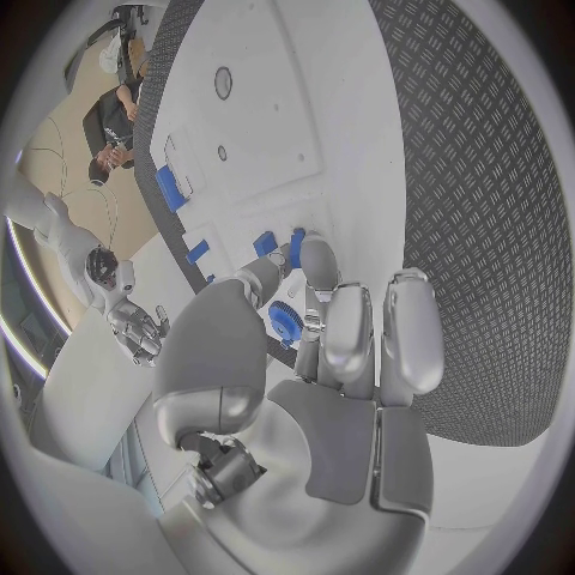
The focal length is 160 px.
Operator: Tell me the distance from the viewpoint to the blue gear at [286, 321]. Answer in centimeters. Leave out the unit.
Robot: 21.8
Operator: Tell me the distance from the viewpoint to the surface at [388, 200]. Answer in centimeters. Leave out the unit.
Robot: 7.9
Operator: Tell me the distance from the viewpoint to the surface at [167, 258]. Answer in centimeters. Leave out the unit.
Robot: 134.0
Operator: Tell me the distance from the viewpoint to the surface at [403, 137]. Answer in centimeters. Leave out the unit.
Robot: 6.1
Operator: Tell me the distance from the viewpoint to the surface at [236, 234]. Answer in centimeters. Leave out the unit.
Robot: 18.9
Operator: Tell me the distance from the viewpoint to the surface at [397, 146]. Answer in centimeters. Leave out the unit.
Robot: 6.0
